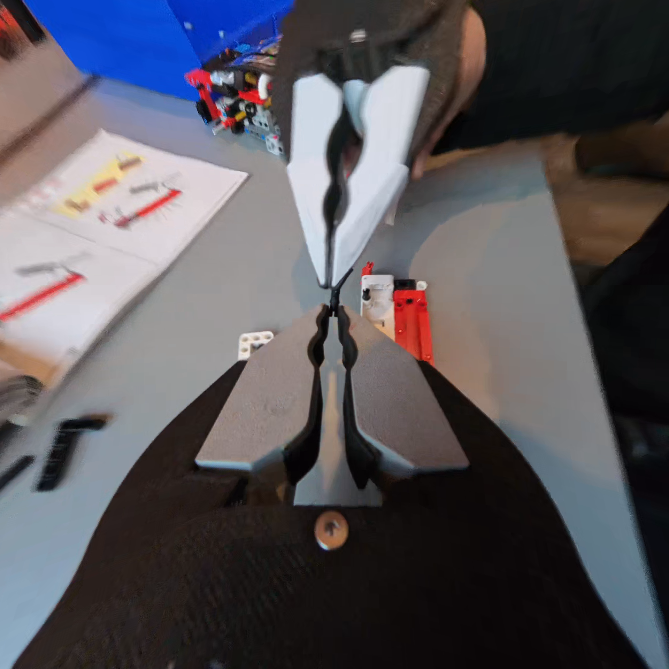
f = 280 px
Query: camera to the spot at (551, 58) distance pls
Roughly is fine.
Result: It's 0.18 meters away.
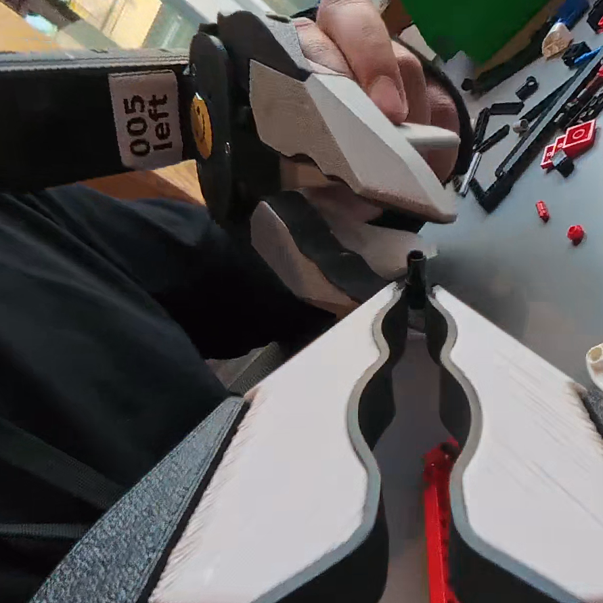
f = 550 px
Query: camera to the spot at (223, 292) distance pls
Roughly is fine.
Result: It's 0.47 meters away.
